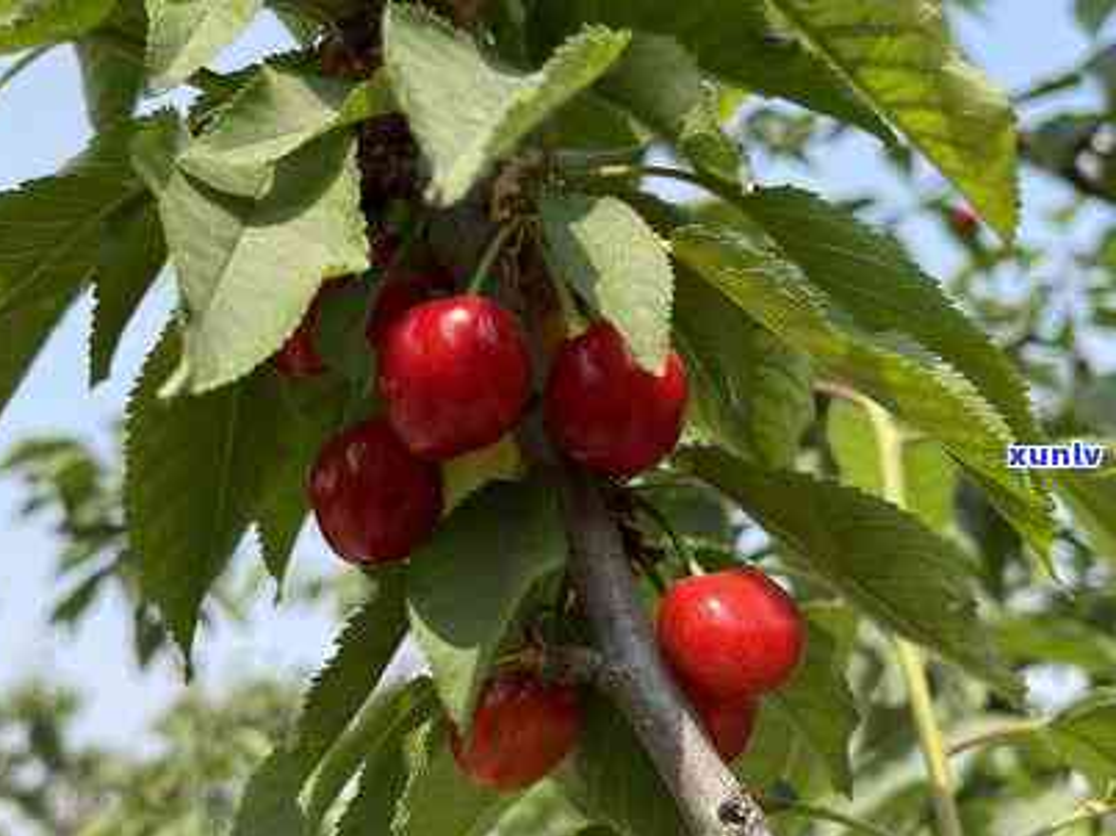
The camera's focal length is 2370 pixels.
Prompt: The green leaf near (870, 366) is how far from the red cherry near (452, 375)?
Response: About 0.059 metres apart.

Prompt: The cluster of red cherries near (591, 427) is how far from the cherry stem near (666, 173)?
Response: About 0.054 metres apart.

Prompt: Pixel (292, 101) is how far from pixel (242, 452)?
Response: About 0.076 metres apart.

